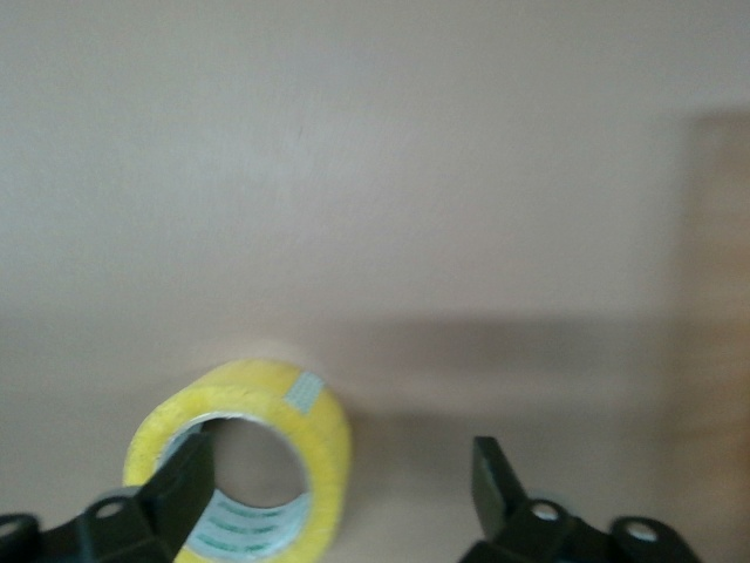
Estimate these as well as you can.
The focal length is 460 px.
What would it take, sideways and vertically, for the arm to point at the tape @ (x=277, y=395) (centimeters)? left 3.7 cm and up 0.0 cm
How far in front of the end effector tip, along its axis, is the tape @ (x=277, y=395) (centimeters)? 5.3 cm
